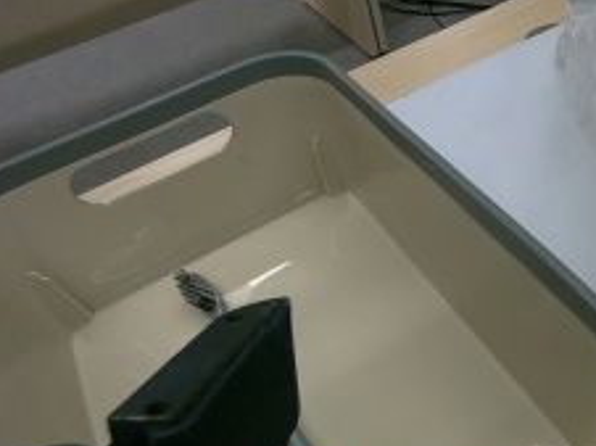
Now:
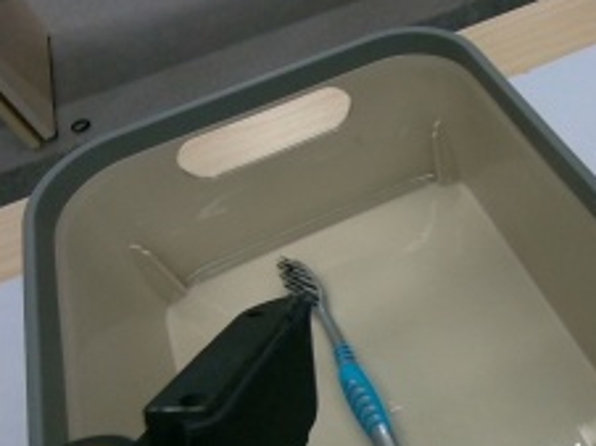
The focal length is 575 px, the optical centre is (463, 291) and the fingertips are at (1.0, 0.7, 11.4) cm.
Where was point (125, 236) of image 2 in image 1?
[22, 263]
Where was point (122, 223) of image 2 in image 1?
[18, 251]
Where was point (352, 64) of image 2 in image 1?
[228, 89]
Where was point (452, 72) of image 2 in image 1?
[320, 90]
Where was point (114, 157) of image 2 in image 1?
[4, 188]
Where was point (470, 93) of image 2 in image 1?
[340, 108]
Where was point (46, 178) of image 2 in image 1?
out of view
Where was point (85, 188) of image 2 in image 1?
out of view
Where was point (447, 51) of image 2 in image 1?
[313, 71]
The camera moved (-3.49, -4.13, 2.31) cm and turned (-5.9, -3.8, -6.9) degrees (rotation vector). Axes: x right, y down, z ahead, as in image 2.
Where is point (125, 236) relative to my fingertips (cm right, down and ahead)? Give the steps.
Match in image 1: (22, 263)
Lens distortion: small
With the camera's turn undone = (22, 263) rotated by (5.9, 3.8, 6.9) degrees = (84, 157)
Parallax in y = 157 - 236 = -79 px
Pixels from centre = 157 - 291 = -134 px
Depth = (focal length × move down - pixels from centre × move ahead) / parallax = (575 × (-4.13) - (-134) × 2.31) / (-79) = (-2374.75 - (-309.54)) / (-79) = -2065.21 / (-79) = 26.1 cm
Right of the camera ≈ -15.5 cm
Down from the camera ≈ -2.5 cm
From the fingertips = (right, down, depth) - fingertips = (-15.5, -2.5, 26.1) - (1.0, 0.7, 11.4) = (-16.5, -3.2, 14.7) cm
Between the fingers? no
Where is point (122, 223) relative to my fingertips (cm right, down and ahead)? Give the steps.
Match in image 1: (18, 251)
Lens distortion: small
With the camera's turn undone = (18, 251) rotated by (5.9, 3.8, 6.9) degrees = (80, 145)
Parallax in y = 145 - 223 = -78 px
Pixels from centre = 145 - 291 = -146 px
Depth = (focal length × move down - pixels from centre × move ahead) / parallax = (575 × (-4.13) - (-146) × 2.31) / (-78) = (-2374.75 - (-337.26)) / (-78) = -2037.49 / (-78) = 26.1 cm
Right of the camera ≈ -15.7 cm
Down from the camera ≈ -3.1 cm
From the fingertips = (right, down, depth) - fingertips = (-15.7, -3.1, 26.1) - (1.0, 0.7, 11.4) = (-16.7, -3.8, 14.7) cm
Between the fingers? no
